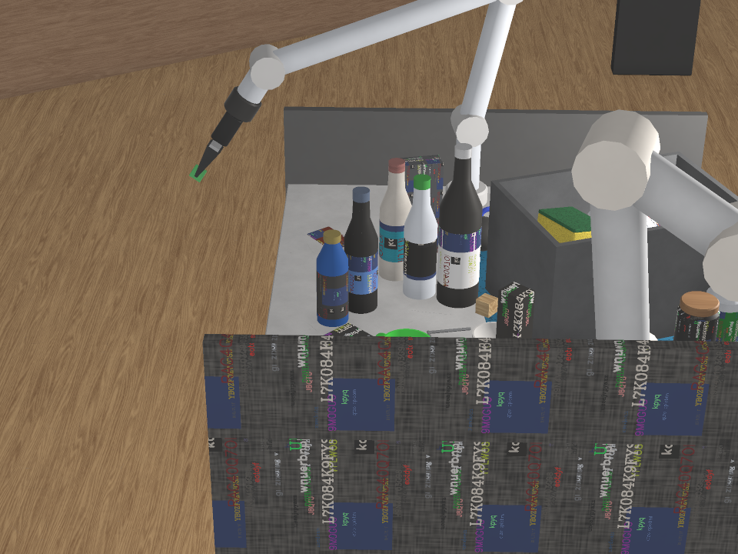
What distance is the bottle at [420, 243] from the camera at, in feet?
About 8.4 feet
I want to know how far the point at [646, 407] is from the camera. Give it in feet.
About 5.8 feet
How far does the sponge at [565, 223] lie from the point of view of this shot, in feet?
About 8.0 feet
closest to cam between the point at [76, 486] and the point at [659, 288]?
The point at [659, 288]
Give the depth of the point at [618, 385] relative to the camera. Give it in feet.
About 5.7 feet
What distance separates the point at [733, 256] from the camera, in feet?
About 6.6 feet
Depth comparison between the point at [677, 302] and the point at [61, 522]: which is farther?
The point at [61, 522]
